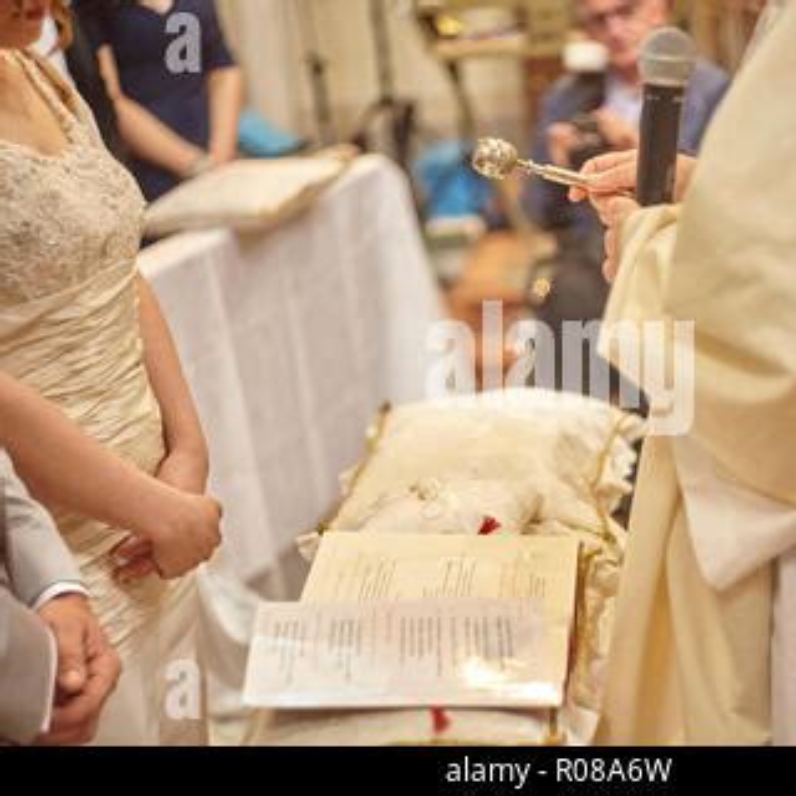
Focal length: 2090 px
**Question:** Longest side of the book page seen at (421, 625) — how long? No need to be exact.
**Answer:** 0.3 m

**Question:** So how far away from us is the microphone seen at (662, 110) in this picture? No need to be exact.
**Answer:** 1.9 m

